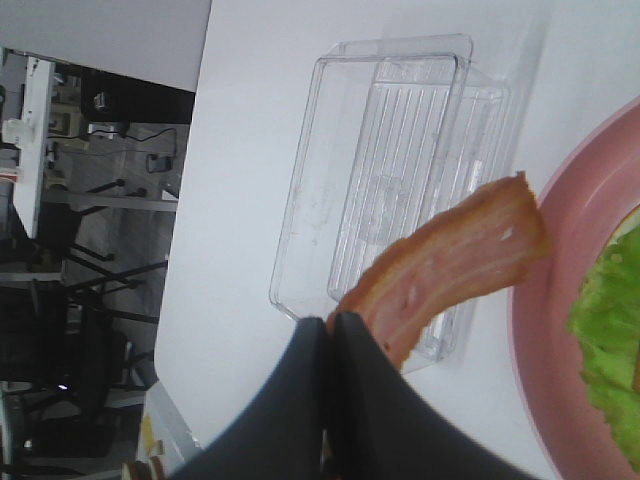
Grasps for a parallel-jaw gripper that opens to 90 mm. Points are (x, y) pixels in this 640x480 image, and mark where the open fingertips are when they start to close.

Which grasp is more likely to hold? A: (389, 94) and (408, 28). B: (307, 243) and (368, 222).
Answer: A

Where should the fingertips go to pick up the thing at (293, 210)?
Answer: [[375, 89], [384, 33]]

